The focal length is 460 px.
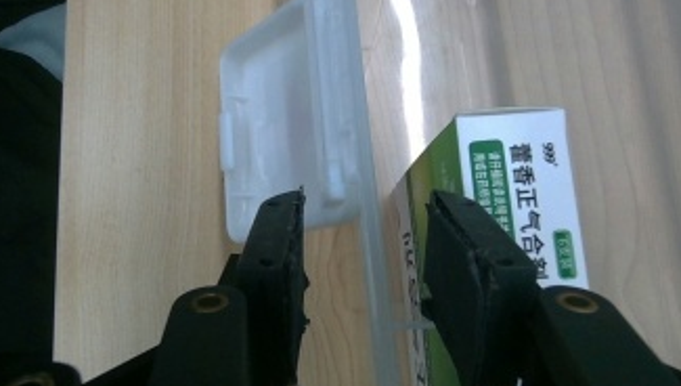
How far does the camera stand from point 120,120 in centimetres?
21.1

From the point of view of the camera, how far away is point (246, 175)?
149mm

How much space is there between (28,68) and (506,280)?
34.8cm

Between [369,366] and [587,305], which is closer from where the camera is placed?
[587,305]

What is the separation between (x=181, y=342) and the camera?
5.9cm

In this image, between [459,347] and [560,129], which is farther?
[560,129]

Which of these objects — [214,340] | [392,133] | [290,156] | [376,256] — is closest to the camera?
[214,340]

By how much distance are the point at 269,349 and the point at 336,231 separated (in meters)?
0.130

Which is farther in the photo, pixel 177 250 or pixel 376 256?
pixel 177 250

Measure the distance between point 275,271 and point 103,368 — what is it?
0.526ft

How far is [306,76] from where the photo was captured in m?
0.138

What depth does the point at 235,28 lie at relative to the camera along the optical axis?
0.223 m

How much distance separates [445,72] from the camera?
0.222 metres

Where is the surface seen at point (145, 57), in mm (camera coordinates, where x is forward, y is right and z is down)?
(218, -94, -65)

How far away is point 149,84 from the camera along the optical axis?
21.5cm

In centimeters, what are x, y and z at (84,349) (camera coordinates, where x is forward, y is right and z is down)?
(19.0, -11.0, 6.7)

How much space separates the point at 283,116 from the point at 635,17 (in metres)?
0.198

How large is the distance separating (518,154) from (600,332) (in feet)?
0.195

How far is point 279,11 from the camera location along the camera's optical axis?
0.460 ft

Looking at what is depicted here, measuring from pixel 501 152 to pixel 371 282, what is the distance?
0.149 feet

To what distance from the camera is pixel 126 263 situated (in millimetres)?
198

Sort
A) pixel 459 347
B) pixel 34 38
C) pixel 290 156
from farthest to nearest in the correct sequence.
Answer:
1. pixel 34 38
2. pixel 290 156
3. pixel 459 347

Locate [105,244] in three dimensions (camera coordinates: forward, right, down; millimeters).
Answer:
(199, -105, 23)
